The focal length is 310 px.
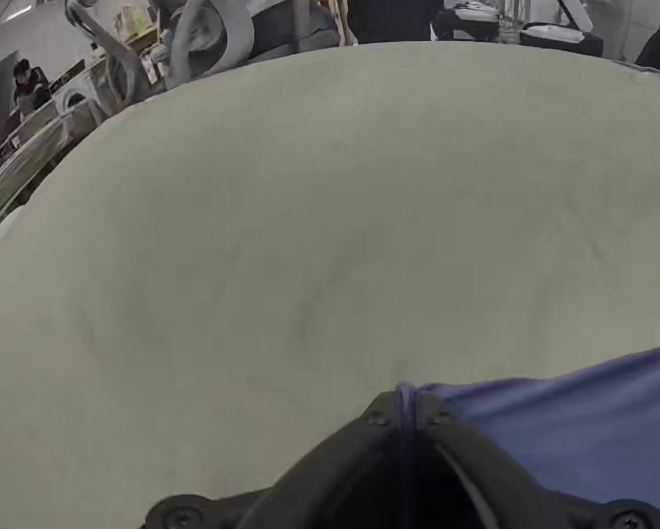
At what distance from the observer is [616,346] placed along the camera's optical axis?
0.320 feet

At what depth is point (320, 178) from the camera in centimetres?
23.6

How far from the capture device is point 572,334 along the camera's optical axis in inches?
4.33

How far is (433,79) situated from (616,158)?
26.3cm

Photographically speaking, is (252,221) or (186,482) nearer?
(186,482)

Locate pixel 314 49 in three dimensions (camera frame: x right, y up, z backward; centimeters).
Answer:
(-8.5, 67.3, -85.1)

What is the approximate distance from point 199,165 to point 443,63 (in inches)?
15.67

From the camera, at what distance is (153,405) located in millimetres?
141

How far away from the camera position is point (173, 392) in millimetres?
143

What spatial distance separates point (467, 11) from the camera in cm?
229.3

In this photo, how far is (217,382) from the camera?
142mm

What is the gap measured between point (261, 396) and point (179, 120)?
51.2 centimetres

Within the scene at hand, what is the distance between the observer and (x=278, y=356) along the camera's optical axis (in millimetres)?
143

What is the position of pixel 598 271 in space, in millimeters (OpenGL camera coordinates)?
(142, -4, -125)

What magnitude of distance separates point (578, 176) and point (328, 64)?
19.36 inches

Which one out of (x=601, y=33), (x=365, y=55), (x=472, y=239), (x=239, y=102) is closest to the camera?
(x=472, y=239)

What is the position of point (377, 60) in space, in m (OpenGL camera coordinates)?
(0.066, 0.357, -0.472)

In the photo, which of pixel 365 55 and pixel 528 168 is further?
pixel 365 55

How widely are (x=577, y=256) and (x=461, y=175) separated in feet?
0.330

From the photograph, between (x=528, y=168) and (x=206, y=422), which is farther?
(x=528, y=168)

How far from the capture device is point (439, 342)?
128mm

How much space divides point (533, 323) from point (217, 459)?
155 mm

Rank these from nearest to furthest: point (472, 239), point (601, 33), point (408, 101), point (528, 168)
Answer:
1. point (472, 239)
2. point (528, 168)
3. point (408, 101)
4. point (601, 33)
